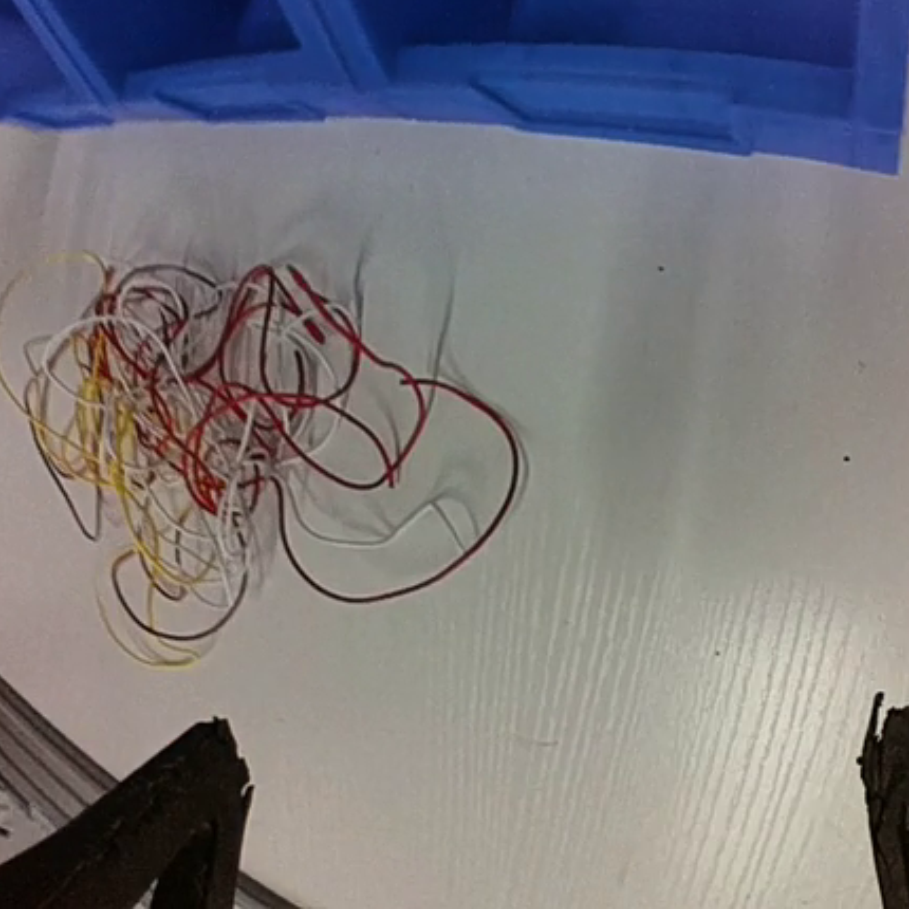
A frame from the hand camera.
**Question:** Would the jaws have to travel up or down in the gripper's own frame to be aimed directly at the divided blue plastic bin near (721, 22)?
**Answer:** up

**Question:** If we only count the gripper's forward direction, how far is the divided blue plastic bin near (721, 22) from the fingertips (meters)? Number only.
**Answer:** 0.180

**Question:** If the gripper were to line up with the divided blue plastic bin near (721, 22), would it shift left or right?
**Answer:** right

